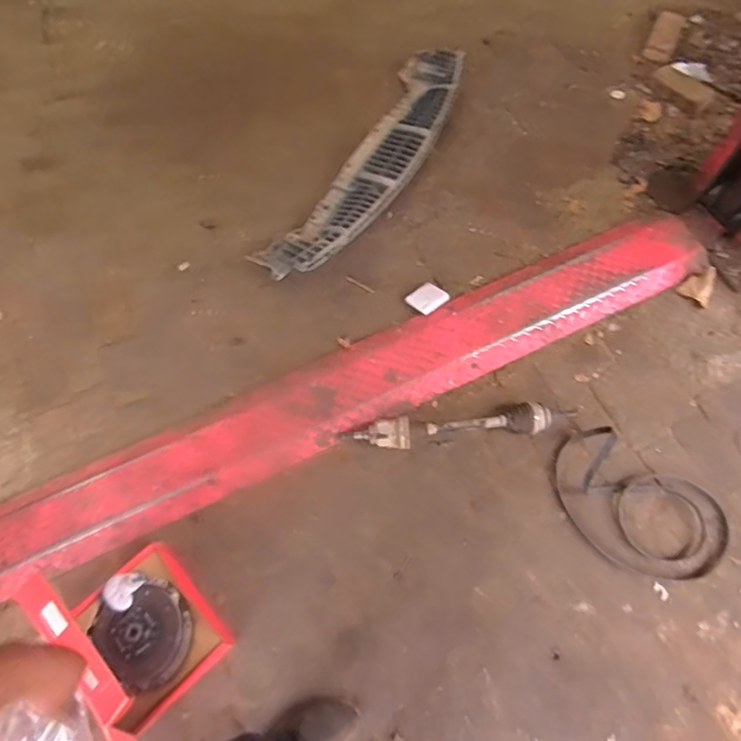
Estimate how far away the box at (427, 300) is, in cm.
160.3
